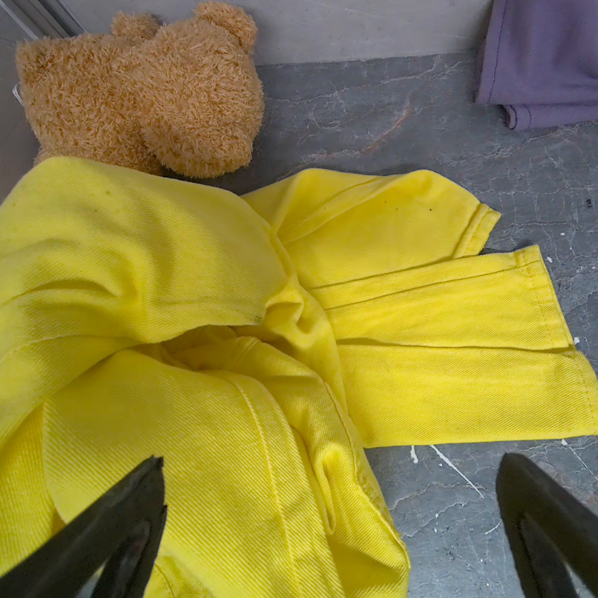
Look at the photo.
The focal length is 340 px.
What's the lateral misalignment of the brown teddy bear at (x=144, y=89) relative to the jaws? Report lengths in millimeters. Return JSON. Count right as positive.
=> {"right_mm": -159}
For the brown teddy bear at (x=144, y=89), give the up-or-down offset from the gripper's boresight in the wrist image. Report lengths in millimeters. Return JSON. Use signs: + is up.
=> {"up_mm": 99}
